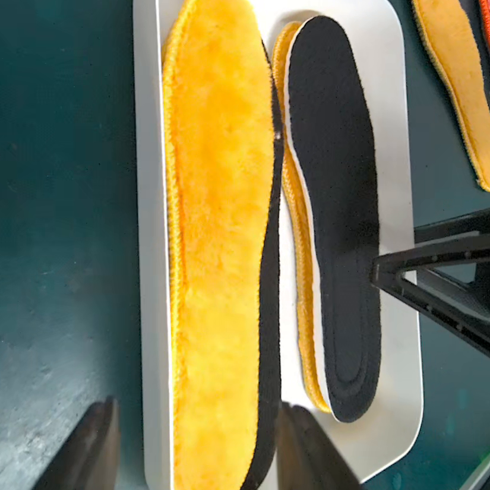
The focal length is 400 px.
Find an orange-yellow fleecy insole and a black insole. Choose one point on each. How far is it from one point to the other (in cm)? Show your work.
Orange-yellow fleecy insole: pixel (216, 68), depth ≈ 19.0 cm
Black insole: pixel (331, 130), depth ≈ 24.5 cm
Gap across the image ≈ 7.5 cm
Depth gap = 24.5 − 19.0 = 5.5 cm
Distance = √(gap across the image² + depth gap²) = √(7.5² + 5.5²) = 9.3 cm
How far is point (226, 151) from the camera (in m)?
0.191
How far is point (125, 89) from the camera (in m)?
0.193
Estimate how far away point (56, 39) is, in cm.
17.6
